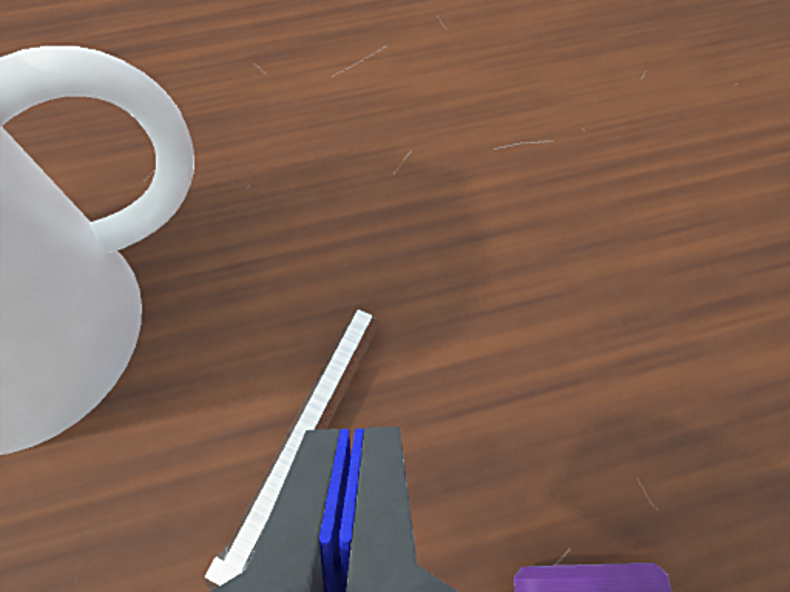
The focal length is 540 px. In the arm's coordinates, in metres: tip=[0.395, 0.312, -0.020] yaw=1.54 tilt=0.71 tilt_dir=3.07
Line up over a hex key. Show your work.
Hex key: at (307, 418)
Where the gripper would land if it went straight down: (367, 504)
Error right in the image ≈ -0.016 m
Error up in the image ≈ 0.023 m
Image right, in the arm's axes = (cos(yaw), sin(yaw)) = (cos(1.54), sin(1.54)) = (0.031, 1.000)
Image up, in the arm's axes = (-sin(yaw), cos(yaw)) = (-1.000, 0.031)
Move = error right × image right + error up × image up = -0.016 × (0.031, 1.000) + 0.023 × (-1.000, 0.031) = (-0.023, -0.015) m
New position = tip + move = (0.395, 0.312) + (-0.023, -0.015) = (0.372, 0.297) m
Distance to move = √((-0.023)² + (-0.015)²) = 0.027 m
Lined up to begin with (within 0.02 m)? 0.027 ≥ 0.02, so no
